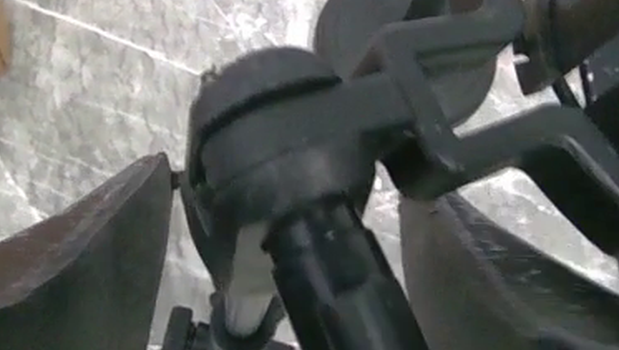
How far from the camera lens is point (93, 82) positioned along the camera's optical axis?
40.0 centimetres

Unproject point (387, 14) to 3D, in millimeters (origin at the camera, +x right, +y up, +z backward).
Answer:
(46, 95, -417)

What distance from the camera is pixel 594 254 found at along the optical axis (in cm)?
40.3

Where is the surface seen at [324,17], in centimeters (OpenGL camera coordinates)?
(0.9, 9.5, -42.3)

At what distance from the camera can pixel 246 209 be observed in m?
0.086

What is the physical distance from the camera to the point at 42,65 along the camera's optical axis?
0.399 meters

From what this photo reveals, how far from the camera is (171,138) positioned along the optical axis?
394mm

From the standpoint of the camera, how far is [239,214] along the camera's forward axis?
8.6 cm

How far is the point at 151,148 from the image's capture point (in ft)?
1.287

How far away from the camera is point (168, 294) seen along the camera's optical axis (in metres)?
0.082

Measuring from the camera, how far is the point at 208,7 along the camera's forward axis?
1.388 feet

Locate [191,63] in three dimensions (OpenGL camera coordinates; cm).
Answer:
(-6.8, 6.5, -41.1)
